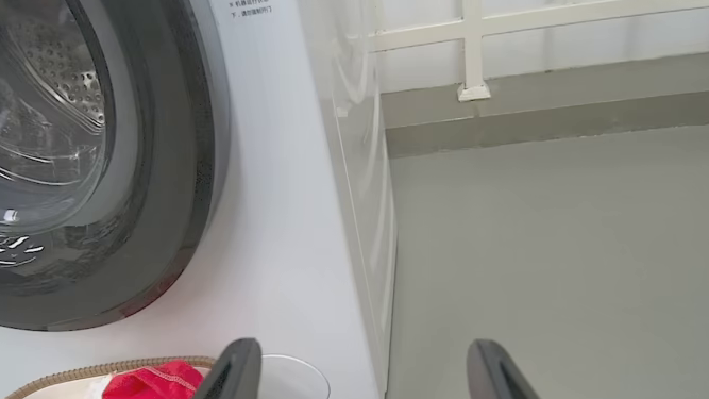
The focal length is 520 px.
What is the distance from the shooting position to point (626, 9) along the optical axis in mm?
1246

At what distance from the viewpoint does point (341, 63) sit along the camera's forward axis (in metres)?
0.52

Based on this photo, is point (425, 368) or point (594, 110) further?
point (594, 110)

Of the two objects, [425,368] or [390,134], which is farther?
[390,134]

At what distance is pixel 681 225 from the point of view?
34.73 inches

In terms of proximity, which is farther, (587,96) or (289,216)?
(587,96)

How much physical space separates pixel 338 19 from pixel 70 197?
29.9 centimetres

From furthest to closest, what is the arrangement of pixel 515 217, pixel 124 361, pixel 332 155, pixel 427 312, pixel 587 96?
pixel 587 96 > pixel 515 217 > pixel 427 312 > pixel 124 361 > pixel 332 155

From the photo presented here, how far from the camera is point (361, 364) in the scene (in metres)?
0.55

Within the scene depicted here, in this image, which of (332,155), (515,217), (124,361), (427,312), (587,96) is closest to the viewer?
(332,155)

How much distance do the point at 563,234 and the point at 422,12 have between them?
0.70 metres

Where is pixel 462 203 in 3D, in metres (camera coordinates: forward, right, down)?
(1.072, 0.216, 0.011)

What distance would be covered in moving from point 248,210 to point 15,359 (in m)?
0.39

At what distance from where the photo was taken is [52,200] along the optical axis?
1.688 ft

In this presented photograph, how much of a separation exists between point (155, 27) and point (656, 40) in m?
1.37

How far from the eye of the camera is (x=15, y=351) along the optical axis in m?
0.60

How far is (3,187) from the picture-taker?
1.743 ft

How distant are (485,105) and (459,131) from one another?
0.09m

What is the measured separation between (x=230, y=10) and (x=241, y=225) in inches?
6.83

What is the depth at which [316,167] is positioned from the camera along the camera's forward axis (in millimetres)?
444

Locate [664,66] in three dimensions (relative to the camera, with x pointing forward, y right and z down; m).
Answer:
(1.348, 0.747, -0.314)

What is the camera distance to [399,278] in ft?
2.88

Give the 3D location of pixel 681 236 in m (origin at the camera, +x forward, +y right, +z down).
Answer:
(0.855, 0.532, 0.060)
